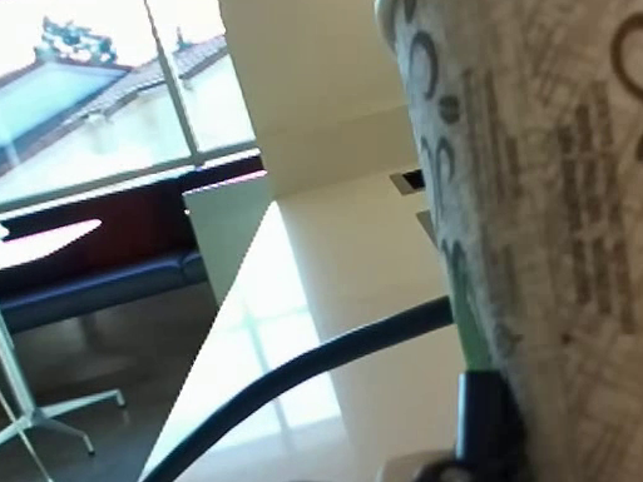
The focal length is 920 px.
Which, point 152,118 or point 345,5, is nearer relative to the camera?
point 345,5

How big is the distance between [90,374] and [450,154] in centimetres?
367.1

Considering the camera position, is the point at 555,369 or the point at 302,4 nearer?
the point at 555,369

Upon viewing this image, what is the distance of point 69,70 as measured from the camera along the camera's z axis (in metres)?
4.32

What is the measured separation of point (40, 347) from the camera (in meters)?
3.93

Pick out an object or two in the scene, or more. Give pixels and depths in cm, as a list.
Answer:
- paper cup [609,241]: 13.5 cm

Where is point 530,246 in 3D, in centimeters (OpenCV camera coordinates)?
(3.3, 0.1, 14.1)

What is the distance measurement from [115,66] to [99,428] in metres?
1.84

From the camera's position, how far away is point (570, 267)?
138mm

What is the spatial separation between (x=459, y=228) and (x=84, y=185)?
14.475 ft

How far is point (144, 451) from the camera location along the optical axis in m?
2.73

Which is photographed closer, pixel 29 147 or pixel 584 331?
pixel 584 331

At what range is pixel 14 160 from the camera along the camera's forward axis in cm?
442.2

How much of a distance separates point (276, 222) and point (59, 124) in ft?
10.91

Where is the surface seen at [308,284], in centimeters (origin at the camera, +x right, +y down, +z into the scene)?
(-0.9, 3.9, 81.3)

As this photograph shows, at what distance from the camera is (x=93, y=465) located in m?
2.74

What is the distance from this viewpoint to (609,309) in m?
0.14

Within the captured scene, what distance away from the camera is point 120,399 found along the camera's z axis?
129.49 inches
